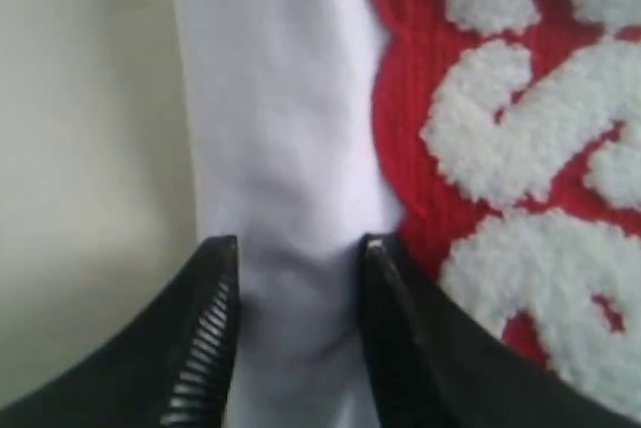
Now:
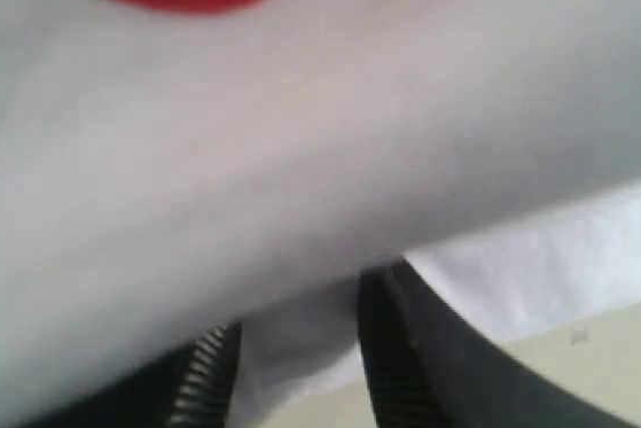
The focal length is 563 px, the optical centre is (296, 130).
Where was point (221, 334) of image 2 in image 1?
on the gripper
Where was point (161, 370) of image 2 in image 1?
on the gripper
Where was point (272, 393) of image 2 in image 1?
out of view
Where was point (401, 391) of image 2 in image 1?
on the gripper
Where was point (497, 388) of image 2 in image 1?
on the gripper
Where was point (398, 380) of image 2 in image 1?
on the gripper
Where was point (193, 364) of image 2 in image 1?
on the gripper
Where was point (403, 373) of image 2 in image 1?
on the gripper
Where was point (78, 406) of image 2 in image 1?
on the gripper
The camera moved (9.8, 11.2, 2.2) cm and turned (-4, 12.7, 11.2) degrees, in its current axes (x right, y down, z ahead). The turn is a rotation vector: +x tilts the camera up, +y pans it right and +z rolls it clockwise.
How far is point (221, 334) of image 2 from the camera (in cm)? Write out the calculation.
In image 1: it moves with the camera, so can't triangulate
Depth by eye ≈ 11.2 cm
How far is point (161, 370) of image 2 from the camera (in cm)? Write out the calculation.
In image 1: it moves with the camera, so can't triangulate
Depth by eye ≈ 7.1 cm
